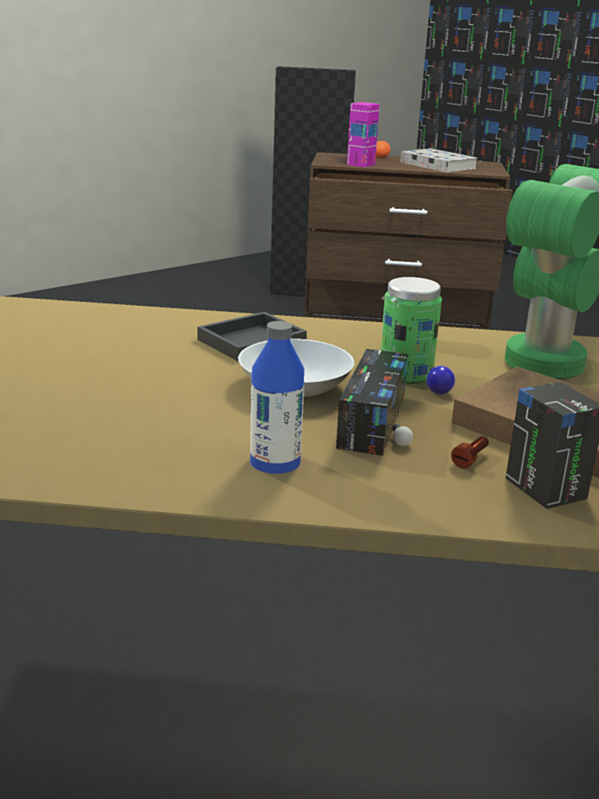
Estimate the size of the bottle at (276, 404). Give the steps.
True size ~ 18.9 cm
Endpoints: (274, 473), (280, 322)
Apparent size = sqrt((280 - 274)**2 + (473 - 322)**2) = 151 px
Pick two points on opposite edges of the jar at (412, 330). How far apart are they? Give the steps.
True size ~ 8.5 cm
Endpoints: (382, 327), (438, 333)
Apparent size = sqrt((438 - 382)**2 + (333 - 327)**2) = 56 px
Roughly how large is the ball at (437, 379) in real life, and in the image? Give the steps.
True size ~ 4.1 cm
Endpoints: (427, 379), (455, 379)
Apparent size = 455 - 427 = 28 px
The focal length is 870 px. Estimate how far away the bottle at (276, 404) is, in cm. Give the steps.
Distance from the camera = focal length * true size / apparent size = 870 * 18.9 / 151 = 108.9 cm
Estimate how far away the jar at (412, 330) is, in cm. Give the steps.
Distance from the camera = focal length * true size / apparent size = 870 * 8.5 / 56 = 132.1 cm
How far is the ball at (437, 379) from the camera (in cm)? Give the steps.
Distance from the camera = focal length * true size / apparent size = 870 * 4.1 / 28 = 127.4 cm
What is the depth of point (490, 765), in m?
1.68
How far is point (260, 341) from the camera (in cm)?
143.3
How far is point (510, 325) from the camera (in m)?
4.02
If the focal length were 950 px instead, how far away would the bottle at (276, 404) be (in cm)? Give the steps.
Distance from the camera = focal length * true size / apparent size = 950 * 18.9 / 151 = 118.9 cm
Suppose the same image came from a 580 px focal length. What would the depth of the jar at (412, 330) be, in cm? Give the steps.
Distance from the camera = focal length * true size / apparent size = 580 * 8.5 / 56 = 88.0 cm
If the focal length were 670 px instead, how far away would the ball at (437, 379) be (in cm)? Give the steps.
Distance from the camera = focal length * true size / apparent size = 670 * 4.1 / 28 = 98.1 cm
